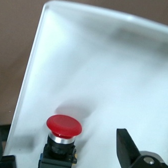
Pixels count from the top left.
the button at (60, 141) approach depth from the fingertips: 1.4 inches
